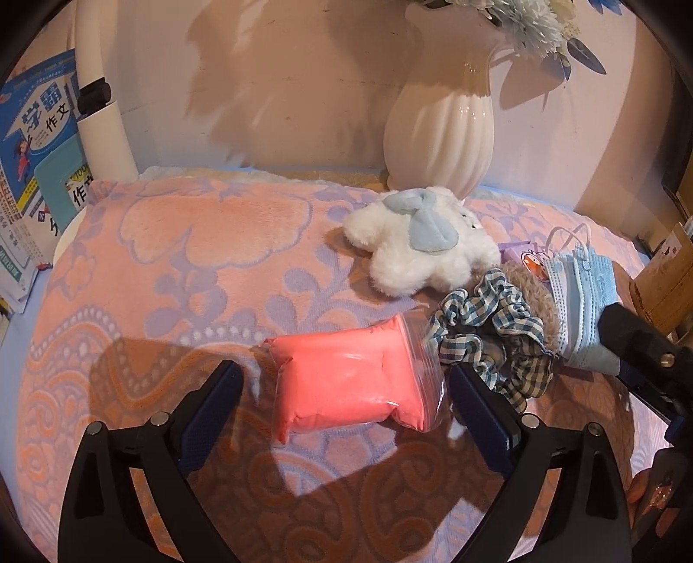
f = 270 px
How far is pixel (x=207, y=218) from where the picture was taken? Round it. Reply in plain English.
From where the picture was taken, pixel (x=207, y=218) is about 16 cm away.
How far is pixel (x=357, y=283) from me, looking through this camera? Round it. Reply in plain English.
Pixel (x=357, y=283) appears at a camera distance of 15 cm.
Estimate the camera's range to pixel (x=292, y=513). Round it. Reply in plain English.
The camera sees pixel (x=292, y=513) at a depth of 7 cm.
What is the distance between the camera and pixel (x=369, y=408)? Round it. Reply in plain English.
From the lens, pixel (x=369, y=408) is about 9 cm away.
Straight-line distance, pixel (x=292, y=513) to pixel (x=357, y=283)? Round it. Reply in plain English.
A straight line from pixel (x=292, y=513) to pixel (x=357, y=283) would be 12 cm long.
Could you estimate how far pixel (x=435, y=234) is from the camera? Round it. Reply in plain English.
The distance between the lens and pixel (x=435, y=234) is 13 cm.
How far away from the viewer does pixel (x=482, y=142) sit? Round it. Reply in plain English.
Pixel (x=482, y=142) has a depth from the camera of 15 cm.
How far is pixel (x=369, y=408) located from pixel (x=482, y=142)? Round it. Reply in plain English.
The real-world distance between pixel (x=369, y=408) and pixel (x=482, y=142) is approximately 19 cm.
